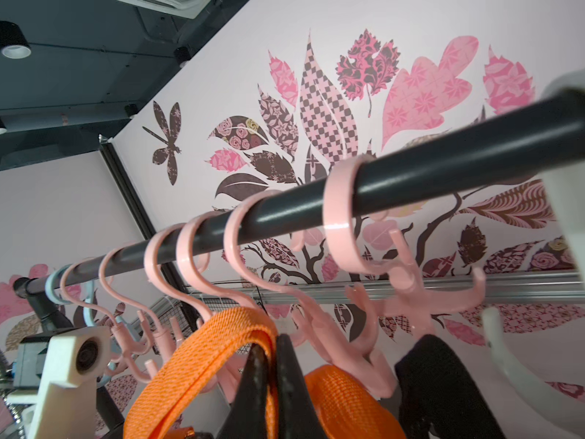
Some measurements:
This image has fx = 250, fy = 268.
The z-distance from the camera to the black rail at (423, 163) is 90 mm.
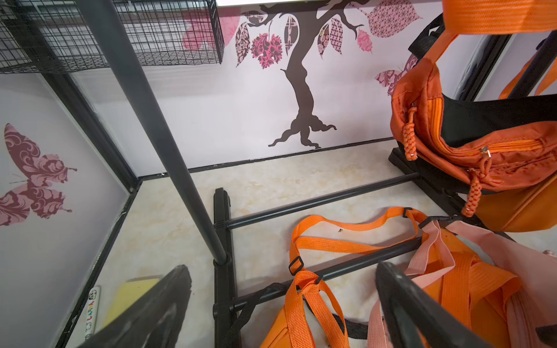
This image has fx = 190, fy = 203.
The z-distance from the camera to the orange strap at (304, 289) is 317 mm.
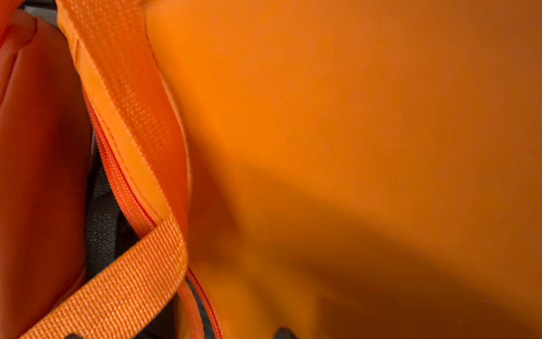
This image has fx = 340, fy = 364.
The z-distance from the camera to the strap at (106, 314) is 103 mm.
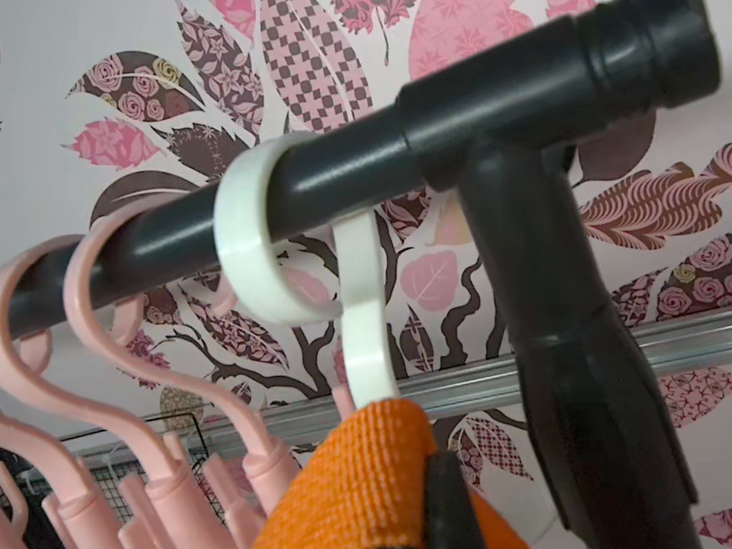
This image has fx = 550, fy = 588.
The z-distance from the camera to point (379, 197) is 127 mm.
